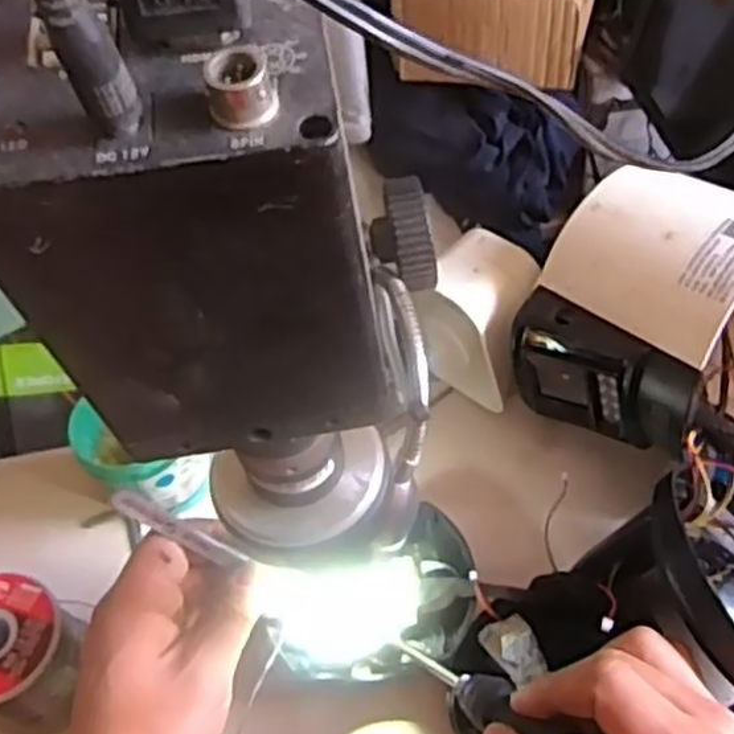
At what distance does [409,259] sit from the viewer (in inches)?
14.20

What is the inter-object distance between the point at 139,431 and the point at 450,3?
0.772m

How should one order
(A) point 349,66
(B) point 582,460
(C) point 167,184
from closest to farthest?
(C) point 167,184
(B) point 582,460
(A) point 349,66

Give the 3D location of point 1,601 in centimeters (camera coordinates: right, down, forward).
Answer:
(-17.3, 11.4, 44.3)

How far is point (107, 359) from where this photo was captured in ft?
0.612

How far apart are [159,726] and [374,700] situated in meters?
0.128

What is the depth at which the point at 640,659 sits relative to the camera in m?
0.339

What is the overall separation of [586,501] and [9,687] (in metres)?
0.308

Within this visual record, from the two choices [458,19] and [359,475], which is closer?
[359,475]

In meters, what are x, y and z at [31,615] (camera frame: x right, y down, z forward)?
(-0.158, 0.119, 0.437)

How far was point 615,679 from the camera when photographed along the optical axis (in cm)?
30.7

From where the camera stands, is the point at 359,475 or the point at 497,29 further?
the point at 497,29

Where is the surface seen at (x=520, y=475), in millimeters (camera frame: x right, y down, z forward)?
(93, 65, 517)

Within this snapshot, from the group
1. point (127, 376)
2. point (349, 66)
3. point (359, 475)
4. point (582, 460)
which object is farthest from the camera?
point (349, 66)

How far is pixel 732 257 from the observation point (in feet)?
1.306

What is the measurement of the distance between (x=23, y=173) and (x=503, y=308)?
13.50 inches

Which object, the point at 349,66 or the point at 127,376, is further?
the point at 349,66

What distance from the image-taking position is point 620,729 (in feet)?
0.985

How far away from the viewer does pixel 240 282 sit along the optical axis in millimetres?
172

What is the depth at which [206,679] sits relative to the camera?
0.374 metres

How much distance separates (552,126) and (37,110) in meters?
0.894

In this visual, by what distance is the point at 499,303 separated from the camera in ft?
1.541

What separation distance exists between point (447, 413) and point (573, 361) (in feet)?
0.377
